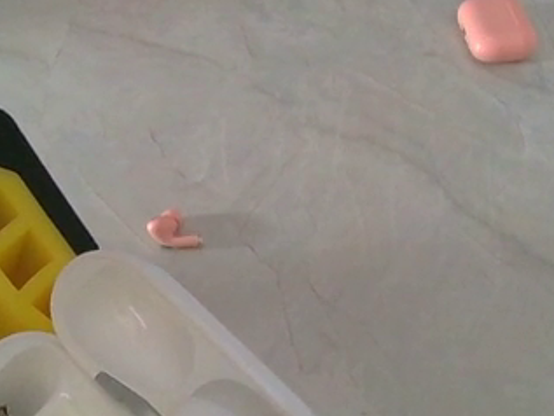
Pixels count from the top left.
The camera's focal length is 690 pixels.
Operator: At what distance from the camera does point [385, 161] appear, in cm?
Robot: It's about 44 cm away.
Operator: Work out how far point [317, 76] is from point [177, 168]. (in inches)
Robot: Around 5 in.
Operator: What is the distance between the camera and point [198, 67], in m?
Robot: 0.49 m.
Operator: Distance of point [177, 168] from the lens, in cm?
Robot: It's roughly 43 cm from the lens.
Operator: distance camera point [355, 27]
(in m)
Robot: Depth: 0.52 m.
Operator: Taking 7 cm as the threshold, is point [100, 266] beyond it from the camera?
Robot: yes
